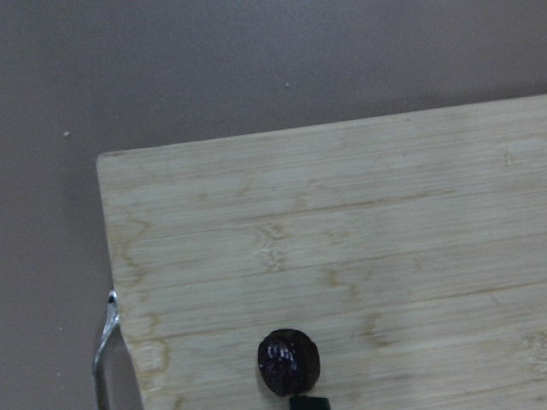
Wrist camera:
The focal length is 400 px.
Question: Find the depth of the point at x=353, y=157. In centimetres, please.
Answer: 18.1cm.

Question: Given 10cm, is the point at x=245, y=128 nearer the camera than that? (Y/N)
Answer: N.

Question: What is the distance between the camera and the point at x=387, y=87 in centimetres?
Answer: 19.9cm.

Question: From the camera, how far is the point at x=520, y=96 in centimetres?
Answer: 20.1cm.

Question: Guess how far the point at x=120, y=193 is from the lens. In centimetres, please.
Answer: 17.8cm.

